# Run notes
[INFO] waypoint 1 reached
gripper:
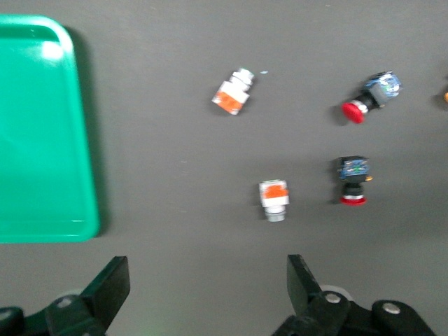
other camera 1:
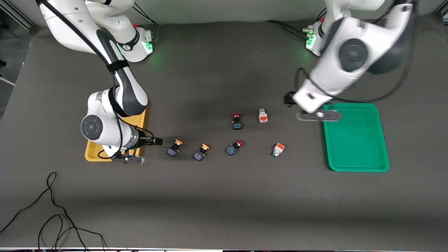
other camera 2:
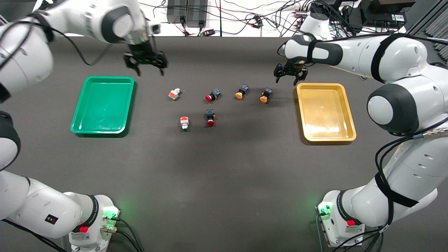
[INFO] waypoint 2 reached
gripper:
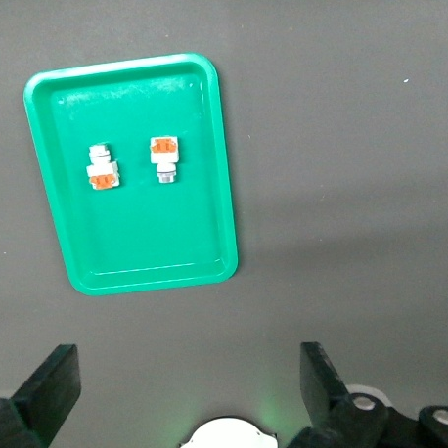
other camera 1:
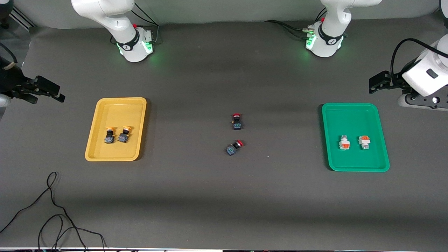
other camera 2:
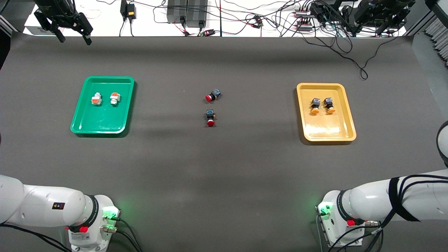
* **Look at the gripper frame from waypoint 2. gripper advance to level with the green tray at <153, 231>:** 430 mm
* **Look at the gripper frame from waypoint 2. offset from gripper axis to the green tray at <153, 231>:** Left: 86 mm, then up: 15 mm
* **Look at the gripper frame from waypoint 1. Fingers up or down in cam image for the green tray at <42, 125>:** Up
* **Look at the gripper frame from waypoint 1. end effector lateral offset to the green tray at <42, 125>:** Left: 272 mm
